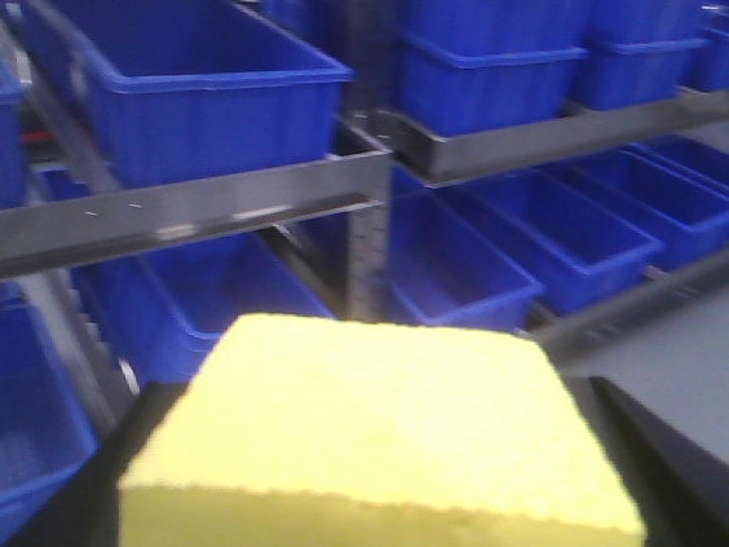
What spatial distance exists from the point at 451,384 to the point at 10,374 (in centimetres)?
177.5

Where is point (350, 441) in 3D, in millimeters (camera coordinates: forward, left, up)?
(85, 2, -22)

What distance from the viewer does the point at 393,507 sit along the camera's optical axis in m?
0.074

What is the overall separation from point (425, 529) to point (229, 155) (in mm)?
974

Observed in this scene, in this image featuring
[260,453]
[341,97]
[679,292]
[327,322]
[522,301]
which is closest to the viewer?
[260,453]

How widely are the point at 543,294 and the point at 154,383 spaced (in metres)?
1.594

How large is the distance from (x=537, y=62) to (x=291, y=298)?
2.154 ft

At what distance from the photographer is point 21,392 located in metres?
1.605

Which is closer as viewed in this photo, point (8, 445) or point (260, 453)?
point (260, 453)

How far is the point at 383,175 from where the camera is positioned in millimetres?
1030

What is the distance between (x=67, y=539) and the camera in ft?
0.270

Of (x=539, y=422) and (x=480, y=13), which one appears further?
(x=480, y=13)

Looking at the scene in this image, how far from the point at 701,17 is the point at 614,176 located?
0.611 metres

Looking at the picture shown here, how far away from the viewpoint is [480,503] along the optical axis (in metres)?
0.075

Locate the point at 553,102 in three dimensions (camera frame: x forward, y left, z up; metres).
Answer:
(1.352, -0.406, 0.367)

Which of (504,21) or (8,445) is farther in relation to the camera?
(8,445)

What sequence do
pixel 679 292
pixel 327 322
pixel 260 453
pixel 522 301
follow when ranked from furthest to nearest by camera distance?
pixel 679 292 > pixel 522 301 > pixel 327 322 > pixel 260 453

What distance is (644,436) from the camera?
9.7 centimetres

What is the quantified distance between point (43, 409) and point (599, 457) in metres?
1.759

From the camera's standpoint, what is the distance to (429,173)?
1.082 meters

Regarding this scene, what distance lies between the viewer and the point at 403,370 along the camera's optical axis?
0.338ft

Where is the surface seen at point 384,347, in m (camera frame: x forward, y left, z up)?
(0.110, -0.003, -0.013)

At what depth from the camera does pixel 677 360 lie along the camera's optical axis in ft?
6.364
